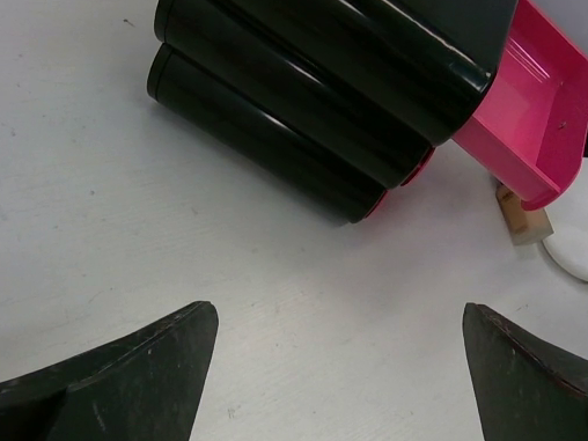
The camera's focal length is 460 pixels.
What is the Euclidean distance from the gripper fingertips to the bottle at (522, 221)? Roughly is fine. Spell it out.
thirty-nine centimetres

Q: lateral offset of the tube at (577, 257) from the end effector's fingertips. Roughly is fine. Spell it out.
twenty-five centimetres to the right

How much does the wrist need to advance for the fingertips to be even with the tube at (577, 257)? Roughly is fine. Spell it out.
twenty-four centimetres

